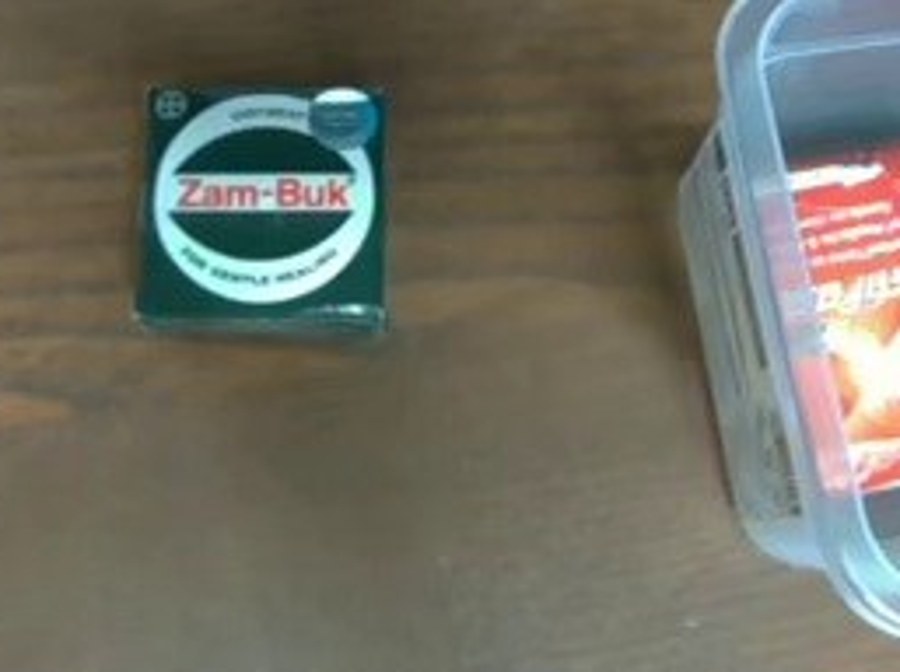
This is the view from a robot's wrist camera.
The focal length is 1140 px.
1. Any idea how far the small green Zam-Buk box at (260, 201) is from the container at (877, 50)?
Around 15.4 centimetres.
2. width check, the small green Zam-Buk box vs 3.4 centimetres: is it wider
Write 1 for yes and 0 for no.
1
